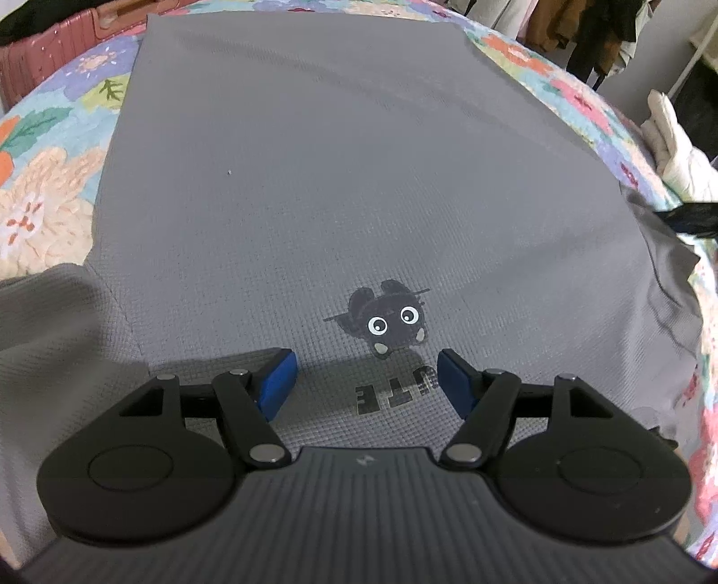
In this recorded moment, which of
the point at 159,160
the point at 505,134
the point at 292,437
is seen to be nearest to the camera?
the point at 292,437

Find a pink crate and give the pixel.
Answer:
[49, 49]

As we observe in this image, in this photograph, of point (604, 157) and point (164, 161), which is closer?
point (164, 161)

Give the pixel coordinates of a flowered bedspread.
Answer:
[40,189]

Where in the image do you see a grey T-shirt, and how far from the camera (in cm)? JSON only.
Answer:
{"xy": [340, 179], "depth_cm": 21.3}

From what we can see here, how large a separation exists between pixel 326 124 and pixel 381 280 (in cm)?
13.9

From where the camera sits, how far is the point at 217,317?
0.496 feet

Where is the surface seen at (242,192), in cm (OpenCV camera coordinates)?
(-7.3, -5.7, 19.0)

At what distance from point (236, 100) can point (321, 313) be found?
7.75 inches

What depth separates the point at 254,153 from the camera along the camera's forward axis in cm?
20.7

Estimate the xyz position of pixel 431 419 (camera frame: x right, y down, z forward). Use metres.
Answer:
(0.033, 0.065, 0.152)

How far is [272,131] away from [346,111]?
6.9cm

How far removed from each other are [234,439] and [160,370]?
3.61 inches

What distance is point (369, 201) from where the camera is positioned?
0.209 m

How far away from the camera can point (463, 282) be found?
196mm

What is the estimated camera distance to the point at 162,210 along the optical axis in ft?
0.560

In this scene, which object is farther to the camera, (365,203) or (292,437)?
(365,203)

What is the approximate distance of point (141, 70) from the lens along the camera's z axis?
237mm

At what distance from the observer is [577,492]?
0.145 feet

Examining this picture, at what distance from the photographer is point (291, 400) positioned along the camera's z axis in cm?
14.2
